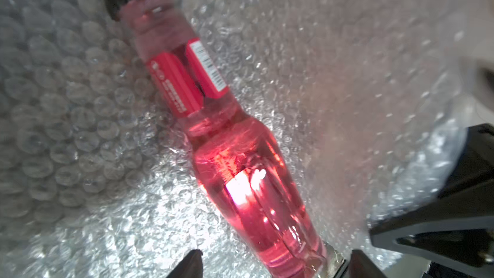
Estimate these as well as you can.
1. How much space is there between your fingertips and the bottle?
about 42 millimetres
